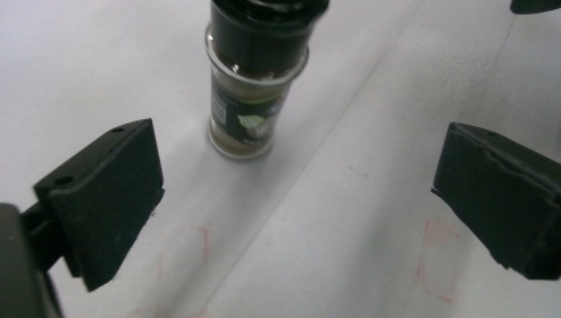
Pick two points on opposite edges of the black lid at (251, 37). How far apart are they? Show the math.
Physical size ~ 3.4 cm
Endpoints: (213, 37), (308, 37)
Size in the image = 308 - 213 = 95 px
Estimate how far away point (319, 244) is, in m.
0.17
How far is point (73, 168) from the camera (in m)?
0.06
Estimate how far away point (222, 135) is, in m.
0.16
